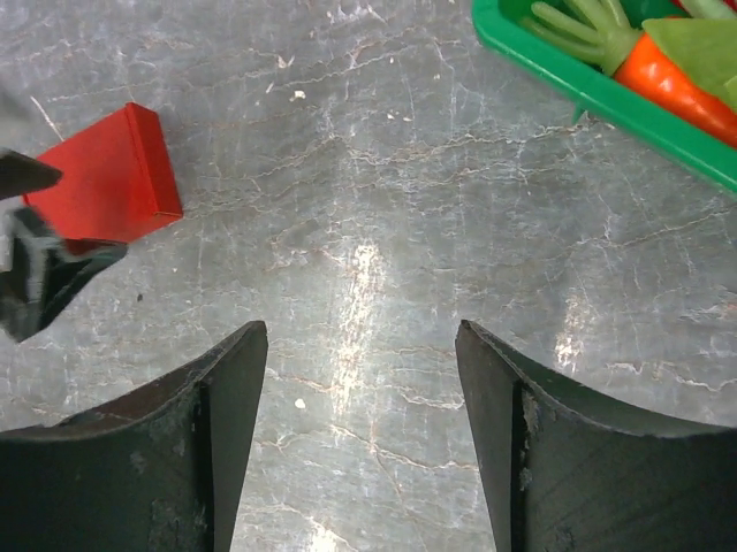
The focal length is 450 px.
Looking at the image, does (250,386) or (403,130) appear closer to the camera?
(250,386)

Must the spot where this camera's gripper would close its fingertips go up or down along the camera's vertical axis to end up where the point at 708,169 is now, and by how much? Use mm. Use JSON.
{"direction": "up", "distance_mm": 58}

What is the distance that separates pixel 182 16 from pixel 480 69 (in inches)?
8.57

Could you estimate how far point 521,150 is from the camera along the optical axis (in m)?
0.245

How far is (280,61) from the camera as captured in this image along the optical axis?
29.2cm

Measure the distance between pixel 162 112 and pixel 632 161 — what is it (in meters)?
0.309

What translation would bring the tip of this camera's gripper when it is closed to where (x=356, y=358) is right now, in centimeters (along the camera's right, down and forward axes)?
(-0.4, 3.3, 13.6)

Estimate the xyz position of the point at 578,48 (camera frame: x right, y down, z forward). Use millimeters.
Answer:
(98, -105, 206)

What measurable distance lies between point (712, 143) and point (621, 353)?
11.4cm

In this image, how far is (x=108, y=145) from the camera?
31.4 cm

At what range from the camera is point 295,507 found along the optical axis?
308 millimetres

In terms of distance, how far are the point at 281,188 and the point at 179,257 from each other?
0.099m

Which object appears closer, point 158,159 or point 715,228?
point 715,228

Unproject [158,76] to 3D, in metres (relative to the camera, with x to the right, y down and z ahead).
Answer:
(-0.153, -0.147, 0.328)

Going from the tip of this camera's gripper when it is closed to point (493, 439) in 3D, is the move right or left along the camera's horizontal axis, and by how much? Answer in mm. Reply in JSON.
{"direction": "right", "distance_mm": 33}

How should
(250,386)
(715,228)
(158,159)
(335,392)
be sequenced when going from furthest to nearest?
(158,159) → (335,392) → (715,228) → (250,386)

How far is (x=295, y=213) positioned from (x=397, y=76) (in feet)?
0.345

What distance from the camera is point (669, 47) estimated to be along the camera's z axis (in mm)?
179

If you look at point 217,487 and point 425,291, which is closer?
point 217,487

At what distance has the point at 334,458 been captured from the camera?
295mm

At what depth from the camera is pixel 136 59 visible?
33.4 cm

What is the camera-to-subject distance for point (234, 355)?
11.3cm

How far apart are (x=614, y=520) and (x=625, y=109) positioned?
0.533 feet

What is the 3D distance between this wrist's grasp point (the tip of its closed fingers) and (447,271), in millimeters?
125

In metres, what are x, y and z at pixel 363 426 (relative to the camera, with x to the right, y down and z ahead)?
(-0.002, 0.095, 0.287)

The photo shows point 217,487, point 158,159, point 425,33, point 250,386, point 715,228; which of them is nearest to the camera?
point 217,487

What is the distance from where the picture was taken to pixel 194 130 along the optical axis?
319 mm
